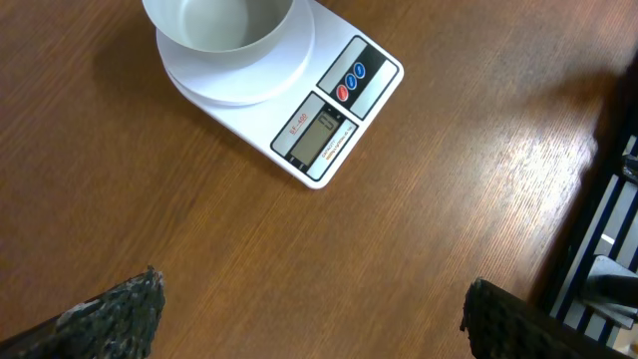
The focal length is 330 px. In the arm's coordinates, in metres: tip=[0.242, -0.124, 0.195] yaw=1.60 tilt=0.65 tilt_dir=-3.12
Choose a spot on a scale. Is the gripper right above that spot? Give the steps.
Scale: at (300, 101)
Going straight down, the gripper lands at: (315, 259)
Offset right in the picture ≈ -0.016 m
Offset up in the picture ≈ 0.143 m
Picture right, in the arm's axes = (cos(yaw), sin(yaw)) = (cos(1.60), sin(1.60)) = (-0.029, 1.000)
Picture up, in the arm's axes = (-sin(yaw), cos(yaw)) = (-1.000, -0.029)
Move = offset right · picture right + offset up · picture up = -0.016 · (-0.029, 1.000) + 0.143 · (-1.000, -0.029) = (-0.143, -0.020) m
Goal = tip + move = (0.242, -0.124) + (-0.143, -0.020) = (0.099, -0.144) m
Distance to move = √((-0.143)² + (-0.020)²) = 0.144 m
Lined up (within 0.02 m)? 0.144 ≥ 0.02, so no
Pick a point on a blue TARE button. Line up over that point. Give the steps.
Blue TARE button: at (351, 80)
Going straight down, the gripper lands at: (315, 259)
Offset right in the picture ≈ 0.032 m
Offset up in the picture ≈ 0.167 m
Picture right, in the arm's axes = (cos(yaw), sin(yaw)) = (cos(1.60), sin(1.60)) = (-0.029, 1.000)
Picture up, in the arm's axes = (-sin(yaw), cos(yaw)) = (-1.000, -0.029)
Move = offset right · picture right + offset up · picture up = 0.032 · (-0.029, 1.000) + 0.167 · (-1.000, -0.029) = (-0.168, 0.027) m
Goal = tip + move = (0.242, -0.124) + (-0.168, 0.027) = (0.074, -0.097) m
Distance to move = √((-0.168)² + 0.027²) = 0.170 m
Lined up before the move (within 0.02 m)? 0.170 ≥ 0.02, so no
